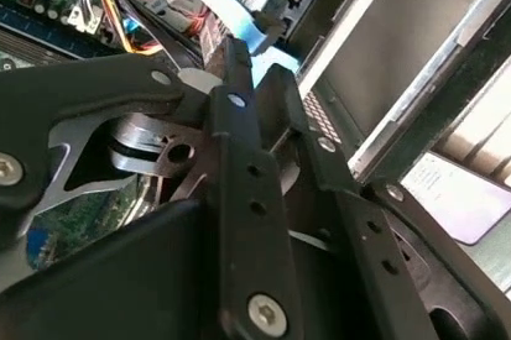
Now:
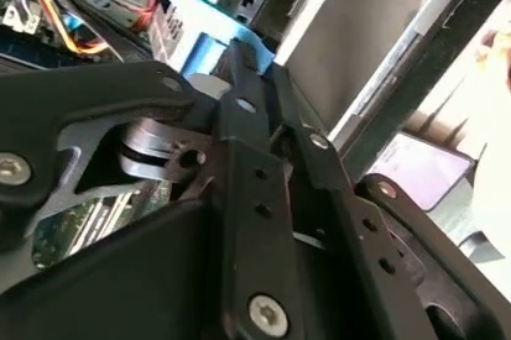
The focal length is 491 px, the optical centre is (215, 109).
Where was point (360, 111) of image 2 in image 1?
[397, 119]
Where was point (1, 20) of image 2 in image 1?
[66, 19]
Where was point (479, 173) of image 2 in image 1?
out of view
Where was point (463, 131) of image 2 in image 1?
out of view
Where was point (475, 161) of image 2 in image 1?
out of view
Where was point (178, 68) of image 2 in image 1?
hidden
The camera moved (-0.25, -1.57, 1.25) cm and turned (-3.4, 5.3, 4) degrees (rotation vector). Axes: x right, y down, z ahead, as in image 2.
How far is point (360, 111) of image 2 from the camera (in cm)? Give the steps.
Same point in image 1: (397, 119)
Lens distortion: small
Without the rotation = (397, 119) rotated by (3.4, -5.3, -4) degrees = (346, 79)
Parallax in y = 79 - 111 = -32 px
Pixels from centre = 79 - 109 = -30 px
Depth = (focal length * move down - pixels from centre * move ahead) / parallax = (491 * (-1.57) - (-30) * 1.25) / (-32) = (-770.87 - (-37.5)) / (-32) = -733.37 / (-32) = 22.9 cm
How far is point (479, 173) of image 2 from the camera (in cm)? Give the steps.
Same point in image 1: out of view, so can't triangulate
Depth by eye ~ 51.7 cm
